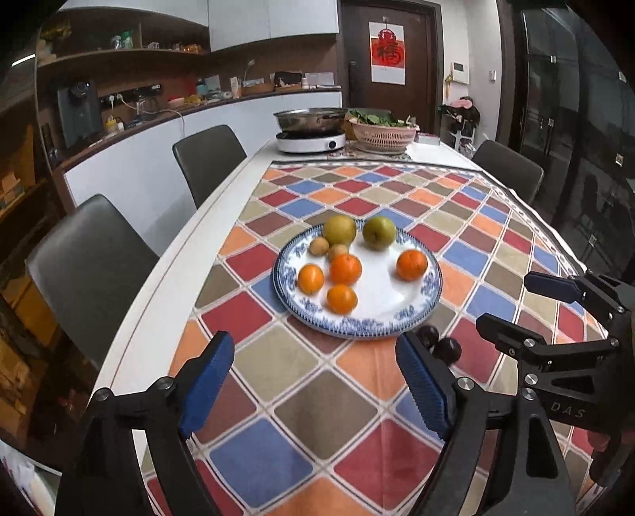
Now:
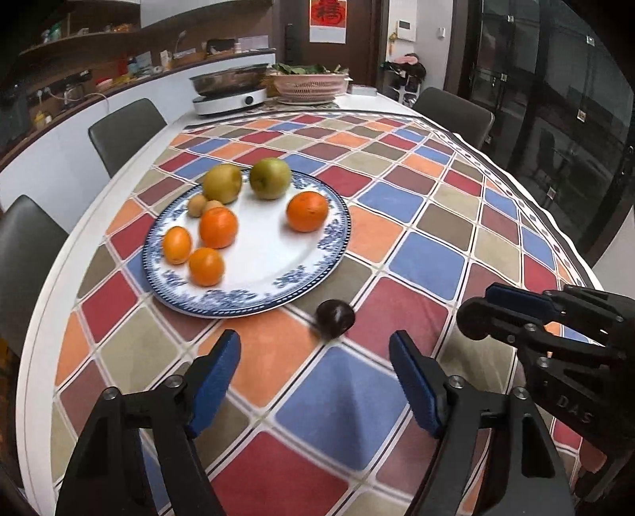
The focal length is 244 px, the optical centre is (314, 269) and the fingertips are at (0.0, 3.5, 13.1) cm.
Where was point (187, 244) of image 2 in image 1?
[321, 279]
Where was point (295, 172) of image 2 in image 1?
[396, 228]
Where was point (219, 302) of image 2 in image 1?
[356, 327]
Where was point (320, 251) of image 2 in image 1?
[423, 296]
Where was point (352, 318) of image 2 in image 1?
[459, 349]
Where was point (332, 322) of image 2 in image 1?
[449, 350]
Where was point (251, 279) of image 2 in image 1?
[375, 312]
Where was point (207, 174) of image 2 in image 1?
[327, 222]
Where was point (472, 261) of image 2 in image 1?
[521, 308]
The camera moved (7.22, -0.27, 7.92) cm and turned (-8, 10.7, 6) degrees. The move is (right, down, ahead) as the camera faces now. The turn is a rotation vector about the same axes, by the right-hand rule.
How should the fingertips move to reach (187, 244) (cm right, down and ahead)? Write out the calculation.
Same point in image 1: (321, 279)
Lens distortion: too large to triangulate
Depth by eye ≈ 20.4 cm
Right of the camera ≈ -11.9 cm
Down from the camera ≈ -2.4 cm
From the fingertips = (right, down, depth) − fingertips = (-11.9, -2.4, 20.4) − (0.0, 3.5, 13.1) = (-11.9, -5.9, 7.3) cm
If I closed now, would that point be between the fingertips? no
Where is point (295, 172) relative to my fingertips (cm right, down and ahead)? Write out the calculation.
Same point in image 1: (396, 228)
Lens distortion: too large to triangulate
Depth by eye ≈ 29.7 cm
Right of the camera ≈ -2.4 cm
Down from the camera ≈ -12.5 cm
From the fingertips = (right, down, depth) − fingertips = (-2.4, -12.5, 29.7) − (0.0, 3.5, 13.1) = (-2.4, -16.0, 16.6) cm
If I closed now, would that point be between the fingertips? no
